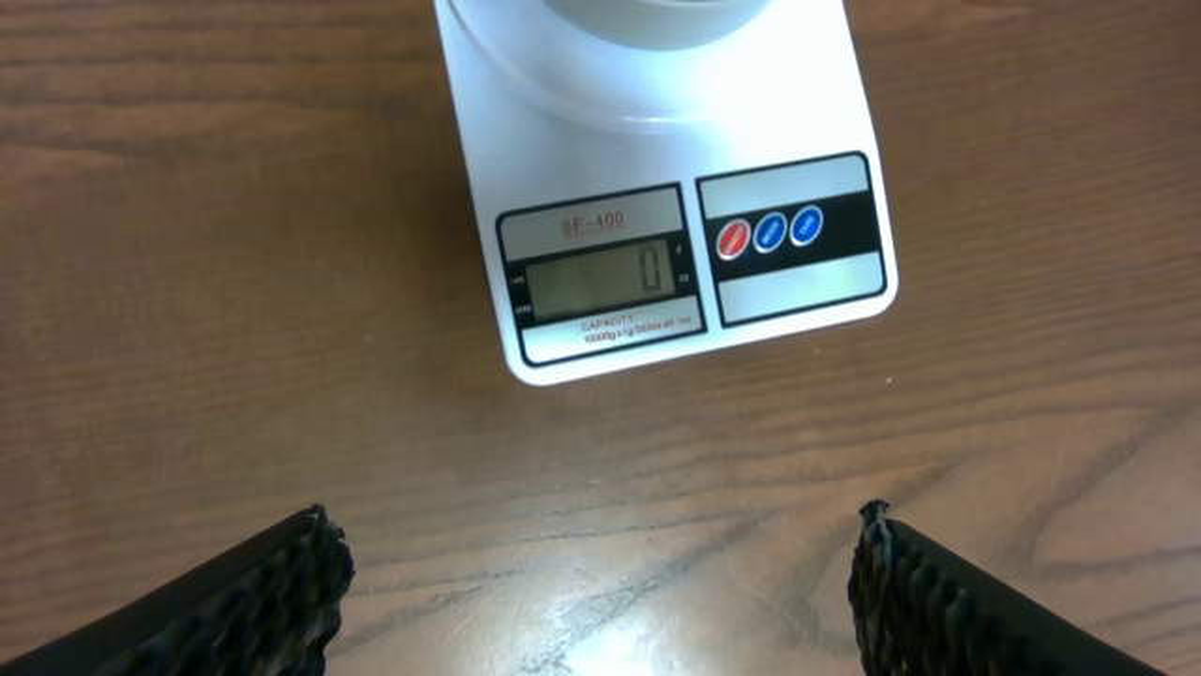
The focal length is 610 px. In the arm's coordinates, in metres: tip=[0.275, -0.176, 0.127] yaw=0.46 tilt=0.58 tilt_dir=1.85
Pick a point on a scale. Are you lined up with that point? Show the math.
Scale: pixel (668, 134)
Where the gripper would land: (558, 468)
Offset right in the picture ≈ 0.036 m
Offset up in the picture ≈ 0.120 m
Picture right, in the arm's axes = (cos(yaw), sin(yaw)) = (cos(0.46), sin(0.46)) = (0.896, 0.444)
Picture up, in the arm's axes = (-sin(yaw), cos(yaw)) = (-0.444, 0.896)
Move = offset right * picture right + offset up * picture up = 0.036 * (0.896, 0.444) + 0.120 * (-0.444, 0.896) = (-0.021, 0.124) m
New position = tip + move = (0.275, -0.176) + (-0.021, 0.124) = (0.254, -0.052) m
Distance to move = sqrt((-0.021)^2 + 0.124^2) = 0.126 m
Lined up (within 0.02 m)? 0.126 >= 0.02, so no
